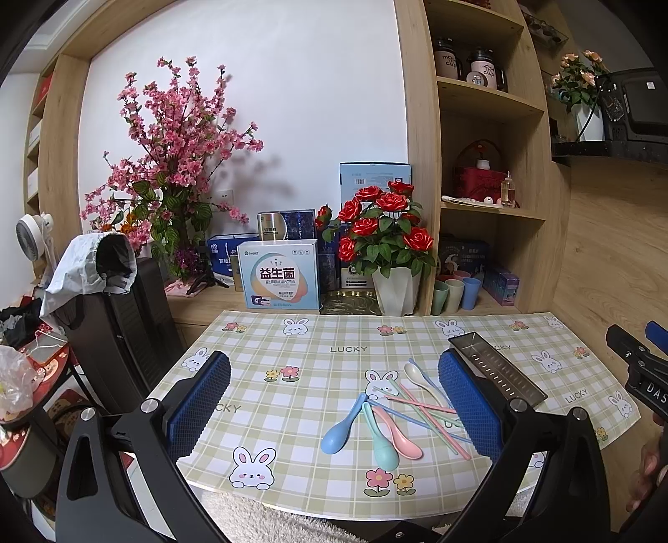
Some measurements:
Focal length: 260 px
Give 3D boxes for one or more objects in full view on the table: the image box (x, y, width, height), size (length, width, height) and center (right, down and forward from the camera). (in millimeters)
- plastic spoon: [320, 393, 47, 61]; [142, 32, 18]; [27, 268, 397] mm

